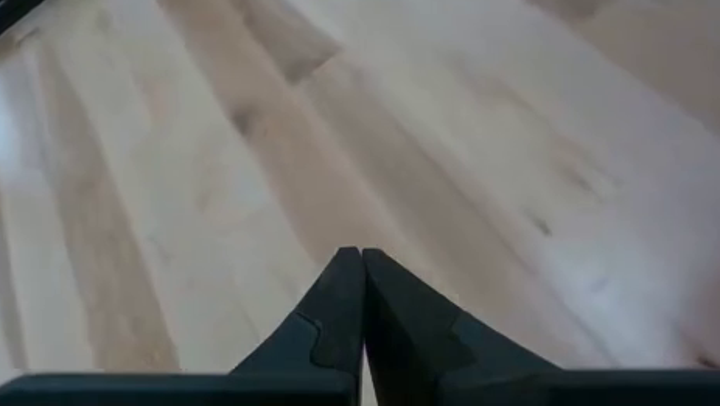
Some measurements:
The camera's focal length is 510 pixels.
Nearer to camera: point (549, 336), or point (129, 336)? Point (549, 336)
How far back is point (50, 162) relative to point (669, 182), as seen by the camera? Report lengths in metres. 0.12 meters
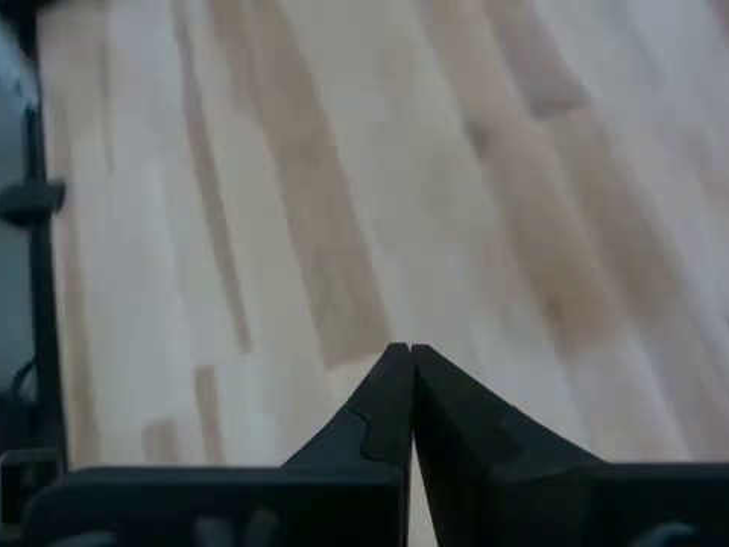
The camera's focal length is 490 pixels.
Nearer to camera: point (278, 81), or point (728, 122)? Point (728, 122)
How far back is point (78, 161) relative to point (483, 289), as seen by the camera? Report lengths in metres. 0.09 meters
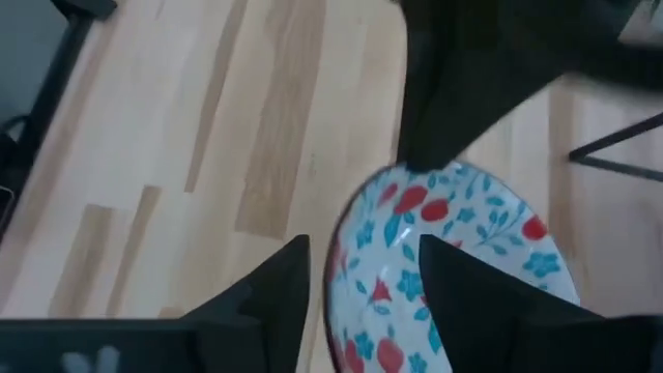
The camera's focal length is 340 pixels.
Nearer to camera: point (612, 127), or point (247, 169)? Point (247, 169)
How far back is point (397, 84) relative to point (183, 164), as seen by the camera? Report lengths in metres. 0.05 meters
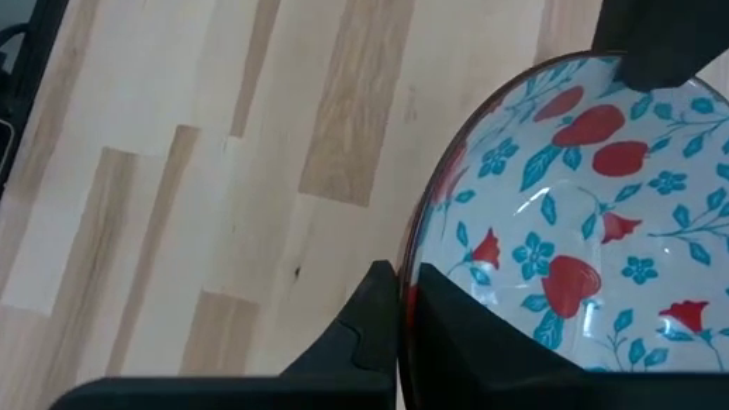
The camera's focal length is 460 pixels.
Nearer to camera: point (612, 35), or point (345, 217)? Point (612, 35)
How far back is point (593, 16) relative to point (521, 247), as seen by the camera? Report lengths in metres. 0.17 meters
